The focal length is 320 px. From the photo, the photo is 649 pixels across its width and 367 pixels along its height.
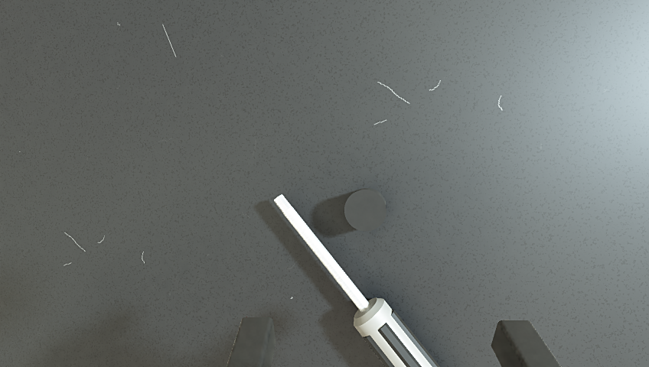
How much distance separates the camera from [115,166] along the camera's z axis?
0.232 meters

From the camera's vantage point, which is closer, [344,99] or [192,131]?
[344,99]

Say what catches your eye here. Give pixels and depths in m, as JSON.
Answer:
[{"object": "screwdriver", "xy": [371, 313], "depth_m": 0.177}]

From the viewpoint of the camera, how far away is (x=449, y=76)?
0.185 metres

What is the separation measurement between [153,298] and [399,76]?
0.746ft

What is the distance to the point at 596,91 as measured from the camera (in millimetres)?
171

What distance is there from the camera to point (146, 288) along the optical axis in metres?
0.230

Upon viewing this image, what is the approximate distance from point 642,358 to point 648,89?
0.143 metres

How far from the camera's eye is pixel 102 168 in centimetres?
23.4

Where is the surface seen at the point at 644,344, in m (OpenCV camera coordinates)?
(0.172, 0.087, 0.171)

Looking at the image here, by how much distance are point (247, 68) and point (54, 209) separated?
0.613ft

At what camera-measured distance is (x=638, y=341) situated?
0.171m

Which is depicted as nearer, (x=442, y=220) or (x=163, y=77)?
(x=442, y=220)

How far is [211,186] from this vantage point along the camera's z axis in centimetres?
21.7

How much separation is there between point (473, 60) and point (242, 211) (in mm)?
169

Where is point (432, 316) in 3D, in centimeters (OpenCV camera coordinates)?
(6.5, 8.0, 19.2)

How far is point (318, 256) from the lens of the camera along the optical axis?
0.618 ft

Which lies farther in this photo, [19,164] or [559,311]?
[19,164]
